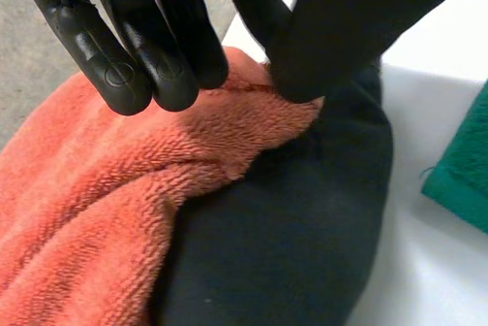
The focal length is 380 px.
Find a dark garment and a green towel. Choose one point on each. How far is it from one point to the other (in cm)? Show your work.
Dark garment: at (271, 256), depth ≈ 14.1 cm
Green towel: at (480, 179), depth ≈ 16.0 cm
Difference in the image plane ≈ 9.5 cm
Depth difference = 16.0 - 14.1 = 1.9 cm
Total distance = sqrt(difference in the image plane^2 + depth difference^2) = sqrt(9.5^2 + 1.9^2) = 9.7 cm
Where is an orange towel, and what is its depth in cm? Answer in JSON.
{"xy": [56, 247], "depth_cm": 13.8}
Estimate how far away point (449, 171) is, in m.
0.171
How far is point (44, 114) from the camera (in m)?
0.280
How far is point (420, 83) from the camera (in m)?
0.202
